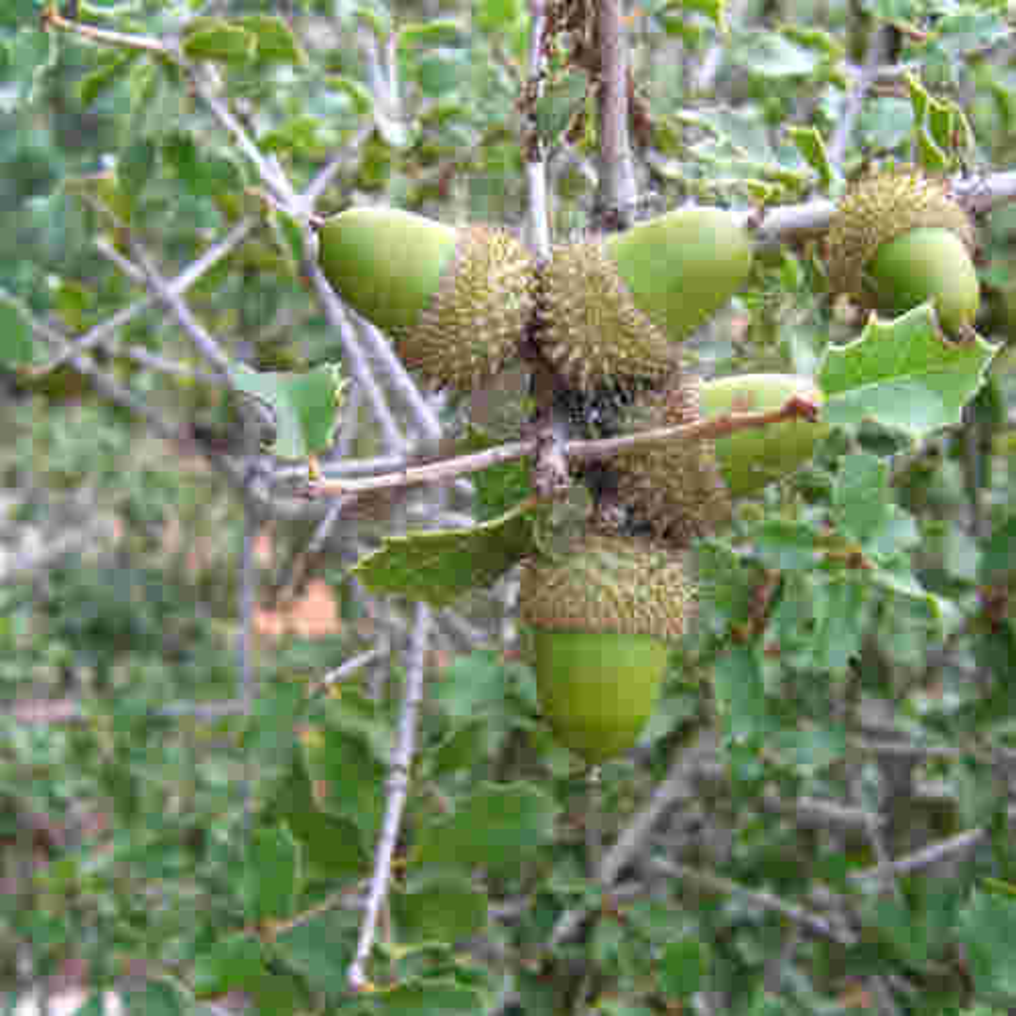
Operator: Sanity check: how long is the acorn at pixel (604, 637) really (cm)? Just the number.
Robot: 3.0
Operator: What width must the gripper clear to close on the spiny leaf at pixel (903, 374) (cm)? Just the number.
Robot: 1.5
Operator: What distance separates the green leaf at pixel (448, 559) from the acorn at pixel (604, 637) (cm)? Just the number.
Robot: 2.3
